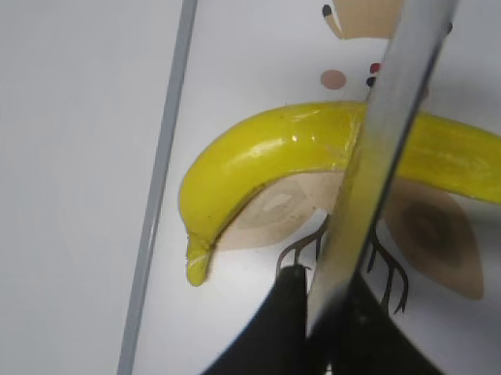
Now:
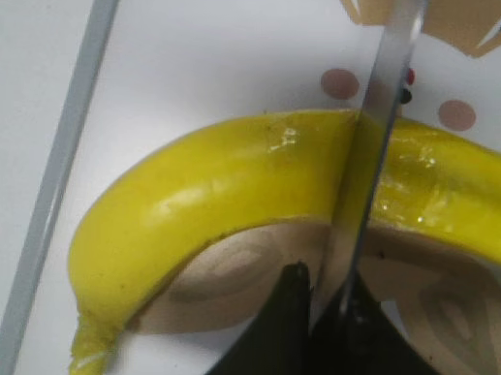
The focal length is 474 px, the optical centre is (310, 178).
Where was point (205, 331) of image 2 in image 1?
[261, 245]
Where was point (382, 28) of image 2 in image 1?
[357, 39]
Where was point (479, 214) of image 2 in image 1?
[415, 147]
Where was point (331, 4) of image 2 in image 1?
[323, 29]
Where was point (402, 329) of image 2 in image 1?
[390, 238]
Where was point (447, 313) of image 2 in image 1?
[420, 225]
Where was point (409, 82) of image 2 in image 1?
[380, 72]
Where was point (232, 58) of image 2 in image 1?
[263, 72]
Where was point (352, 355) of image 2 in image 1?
on the gripper
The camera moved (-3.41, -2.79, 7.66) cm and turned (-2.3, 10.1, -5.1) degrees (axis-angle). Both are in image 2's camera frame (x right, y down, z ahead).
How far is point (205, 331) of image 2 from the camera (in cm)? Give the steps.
Same point in image 1: (261, 245)
Lens distortion: small
With the camera's turn undone = (261, 245) rotated by (2.3, -10.1, 5.1) degrees = (169, 219)
Shift in y = 219 − 331 = -112 px
Pixels from centre = 219 − 178 = 41 px
Depth = (focal length × move down − pixels from centre × move ahead) ÷ shift = (474 × (-2.79) − 41 × 7.66) ÷ (-112) = (-1322.46 − 314.06) ÷ (-112) = -1636.52 ÷ (-112) = 14.6 cm
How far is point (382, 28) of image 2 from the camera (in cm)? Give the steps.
Same point in image 1: (357, 39)
Lens distortion: small
With the camera's turn undone = (357, 39) rotated by (2.3, -10.1, 5.1) degrees = (287, 20)
Shift in x = 287 − 382 = -95 px
Pixels from centre = 287 − 310 = -23 px
Depth = (focal length × move right − pixels from centre × move ahead) ÷ shift = (474 × (-3.41) − (-23) × 7.66) ÷ (-95) = (-1616.34 − (-176.18)) ÷ (-95) = -1440.16 ÷ (-95) = 15.2 cm
